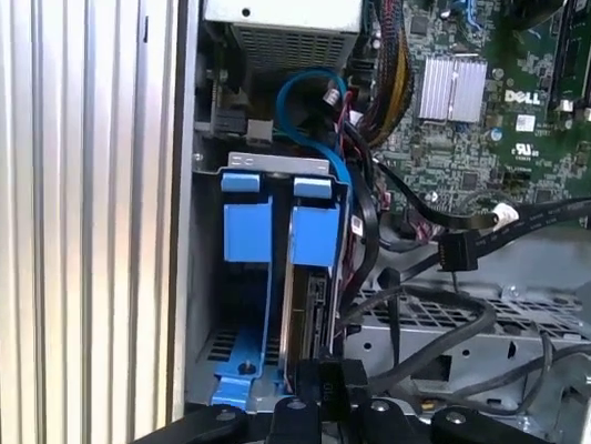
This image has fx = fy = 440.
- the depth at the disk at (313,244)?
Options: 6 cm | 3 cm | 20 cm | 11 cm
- 20 cm
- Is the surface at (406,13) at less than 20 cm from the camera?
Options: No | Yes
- No
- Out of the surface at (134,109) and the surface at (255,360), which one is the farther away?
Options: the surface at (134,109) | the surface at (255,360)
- the surface at (134,109)
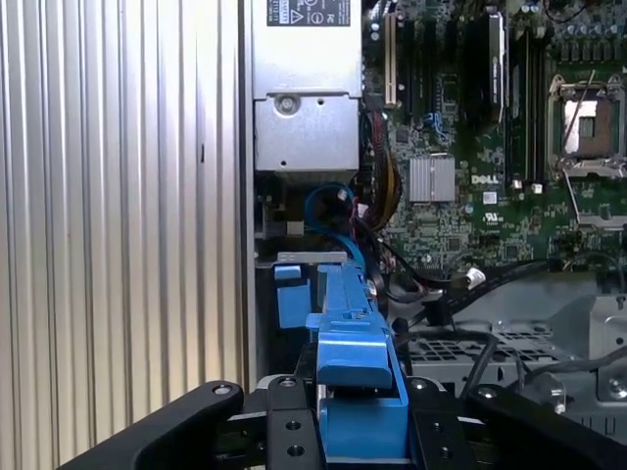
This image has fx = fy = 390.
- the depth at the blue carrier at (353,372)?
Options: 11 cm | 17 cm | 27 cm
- 11 cm
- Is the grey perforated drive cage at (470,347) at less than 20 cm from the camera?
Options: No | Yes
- No
